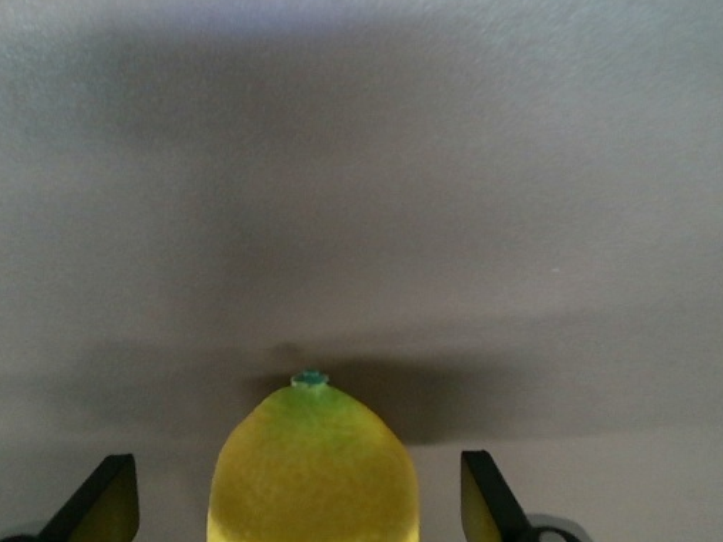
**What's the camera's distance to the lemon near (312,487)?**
Roughly 0.132m.

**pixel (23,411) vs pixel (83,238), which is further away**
Pixel (23,411).

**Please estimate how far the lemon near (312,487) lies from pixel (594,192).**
Roughly 0.105m.

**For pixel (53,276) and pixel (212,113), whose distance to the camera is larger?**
Pixel (53,276).

